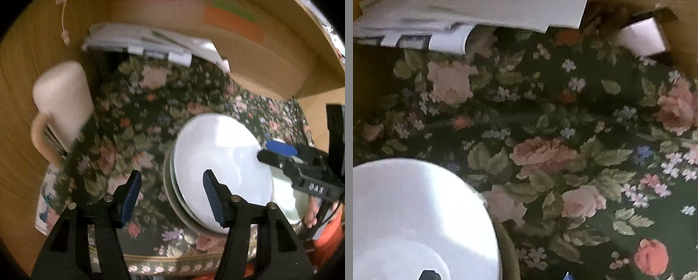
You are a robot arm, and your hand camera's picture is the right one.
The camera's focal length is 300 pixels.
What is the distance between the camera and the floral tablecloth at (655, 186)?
22.8cm
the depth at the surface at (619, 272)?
17.7cm
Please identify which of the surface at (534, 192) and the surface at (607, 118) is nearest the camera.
the surface at (534, 192)
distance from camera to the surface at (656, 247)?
18.6cm
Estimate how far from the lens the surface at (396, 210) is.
17.1cm
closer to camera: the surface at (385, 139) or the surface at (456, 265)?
the surface at (456, 265)
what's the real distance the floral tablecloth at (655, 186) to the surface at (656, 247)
5.7cm
